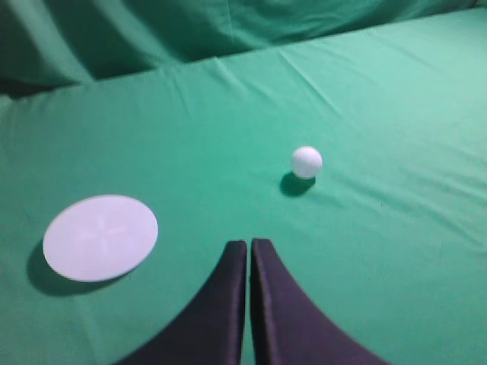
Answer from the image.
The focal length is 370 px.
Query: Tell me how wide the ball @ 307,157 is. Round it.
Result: My estimate is 4 centimetres.
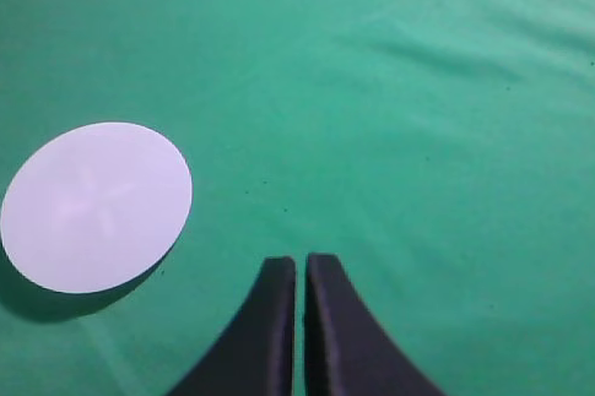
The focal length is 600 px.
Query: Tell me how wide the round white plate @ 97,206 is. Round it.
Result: My estimate is 12 centimetres.
